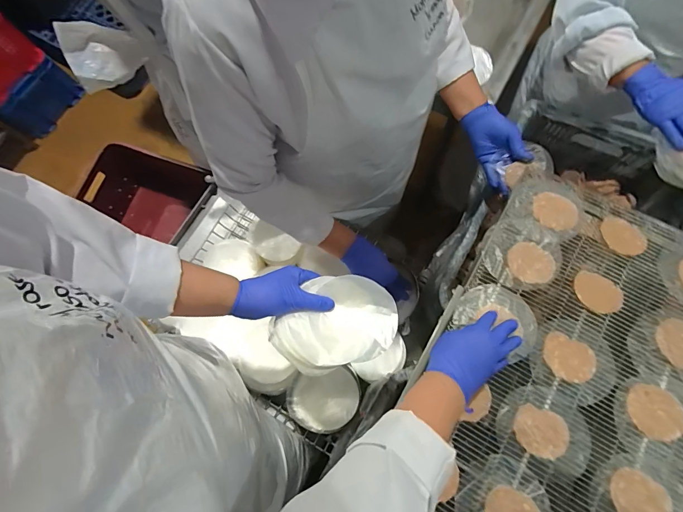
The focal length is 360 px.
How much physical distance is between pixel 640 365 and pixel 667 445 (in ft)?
0.35

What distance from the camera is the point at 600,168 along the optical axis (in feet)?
2.83

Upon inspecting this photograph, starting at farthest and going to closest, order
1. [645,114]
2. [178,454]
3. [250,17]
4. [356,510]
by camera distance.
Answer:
[645,114] > [250,17] > [356,510] > [178,454]

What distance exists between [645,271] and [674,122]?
0.24 metres

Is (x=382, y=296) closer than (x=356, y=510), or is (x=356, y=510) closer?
(x=356, y=510)

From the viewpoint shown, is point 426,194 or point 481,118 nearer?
point 481,118

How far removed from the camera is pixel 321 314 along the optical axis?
0.50 metres

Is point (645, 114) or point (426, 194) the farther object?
point (426, 194)

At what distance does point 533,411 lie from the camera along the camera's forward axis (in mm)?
513

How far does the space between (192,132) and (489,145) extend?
80.6cm

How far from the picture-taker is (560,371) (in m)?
0.53

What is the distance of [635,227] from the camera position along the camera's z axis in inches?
23.76

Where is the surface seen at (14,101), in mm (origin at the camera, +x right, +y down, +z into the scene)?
(-1565, -740, 1729)

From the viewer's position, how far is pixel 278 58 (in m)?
0.41

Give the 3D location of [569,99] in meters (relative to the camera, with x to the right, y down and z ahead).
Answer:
(0.559, -0.384, 0.887)

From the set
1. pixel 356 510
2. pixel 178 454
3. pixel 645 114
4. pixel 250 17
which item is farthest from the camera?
pixel 645 114

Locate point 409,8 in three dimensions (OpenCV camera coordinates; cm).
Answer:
(8.8, -32.0, 46.7)

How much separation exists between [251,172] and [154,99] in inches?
67.26

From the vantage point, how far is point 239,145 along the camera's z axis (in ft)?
1.75

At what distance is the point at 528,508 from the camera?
1.560ft

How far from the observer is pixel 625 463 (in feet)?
1.61

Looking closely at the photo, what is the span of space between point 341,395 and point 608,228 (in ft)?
1.83

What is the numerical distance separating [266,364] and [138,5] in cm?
73.1
